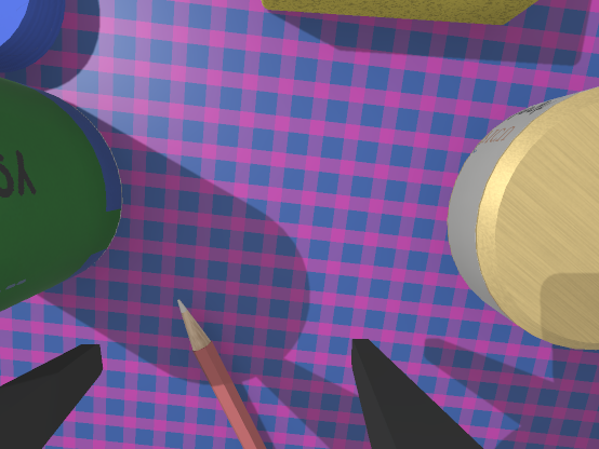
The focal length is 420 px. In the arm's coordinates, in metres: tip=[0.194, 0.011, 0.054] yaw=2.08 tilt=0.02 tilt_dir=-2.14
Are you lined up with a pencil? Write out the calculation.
Pencil: pixel (235, 409)
Going straight down, the gripper lands at: (248, 297)
Error right in the picture ≈ -0.007 m
Error up in the picture ≈ -0.045 m
Picture right, in the arm's axes = (cos(yaw), sin(yaw)) = (cos(2.08), sin(2.08)) = (-0.487, 0.873)
Picture up, in the arm's axes = (-sin(yaw), cos(yaw)) = (-0.873, -0.487)
Move = error right × picture right + error up × picture up = -0.007 × (-0.487, 0.873) + (-0.045) × (-0.873, -0.487) = (0.043, 0.016) m
Goal = tip + move = (0.194, 0.011) + (0.043, 0.016) = (0.237, 0.027) m
Length of the move = √(0.043² + 0.016²) = 0.046 m
Lined up (within 0.02 m)? 0.046 ≥ 0.02, so no
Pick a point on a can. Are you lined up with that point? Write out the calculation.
Can: pixel (558, 218)
Going straight down, the gripper lands at: (248, 297)
Error right in the picture ≈ 0.101 m
Error up in the picture ≈ 0.034 m
Picture right, in the arm's axes = (cos(yaw), sin(yaw)) = (cos(2.08), sin(2.08)) = (-0.487, 0.873)
Picture up, in the arm's axes = (-sin(yaw), cos(yaw)) = (-0.873, -0.487)
Move = error right × picture right + error up × picture up = 0.101 × (-0.487, 0.873) + 0.034 × (-0.873, -0.487) = (-0.079, 0.072) m
Goal = tip + move = (0.194, 0.011) + (-0.079, 0.072) = (0.115, 0.083) m
Length of the move = √((-0.079)² + 0.072²) = 0.107 m
Lined up (within 0.02 m)? 0.107 ≥ 0.02, so no
